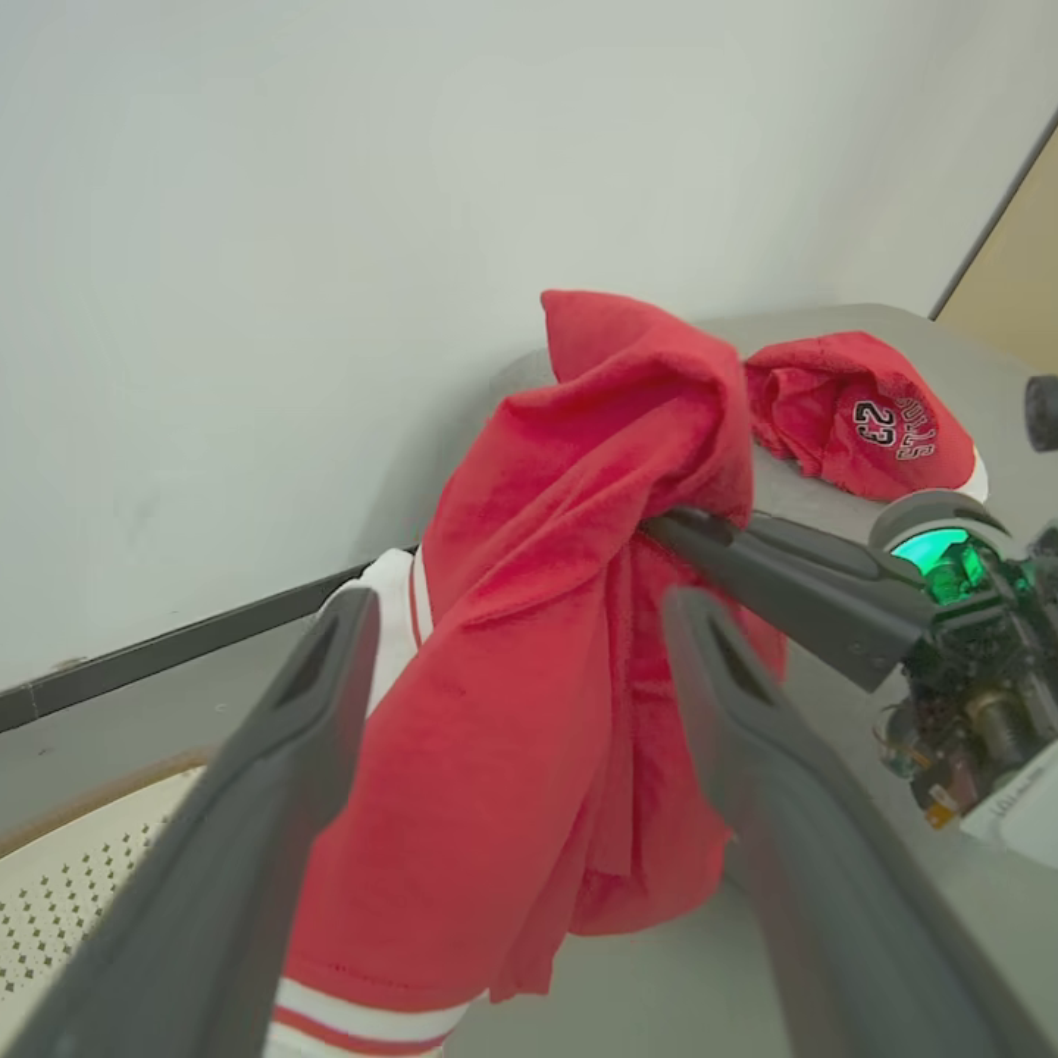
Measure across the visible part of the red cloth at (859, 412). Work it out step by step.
True size ≈ 12.8 cm
Edge pixels: (845, 332), (874, 498)
Size in pixels = sqrt((874 - 845)^2 + (498 - 332)^2) = 169 px
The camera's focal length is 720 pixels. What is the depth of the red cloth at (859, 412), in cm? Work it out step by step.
Depth = focal length * true size / size in pixels = 720 * 12.8 / 169 = 54.5 cm
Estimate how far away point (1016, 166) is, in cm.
158.1
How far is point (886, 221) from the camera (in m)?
1.235
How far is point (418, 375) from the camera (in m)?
0.658
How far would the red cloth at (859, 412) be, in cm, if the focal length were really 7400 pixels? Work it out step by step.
Depth = focal length * true size / size in pixels = 7400 * 12.8 / 169 = 560.5 cm
